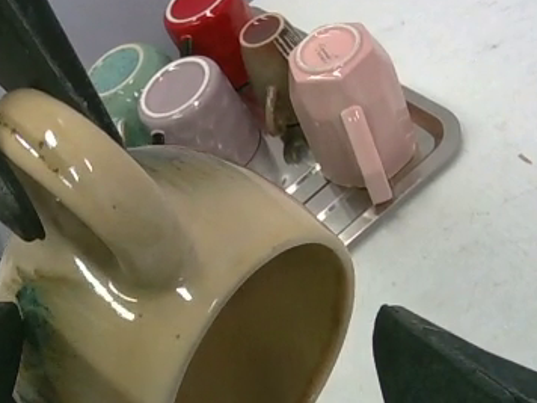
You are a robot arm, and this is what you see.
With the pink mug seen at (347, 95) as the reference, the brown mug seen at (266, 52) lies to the left in the picture.
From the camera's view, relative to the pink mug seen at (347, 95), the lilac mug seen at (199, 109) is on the left.
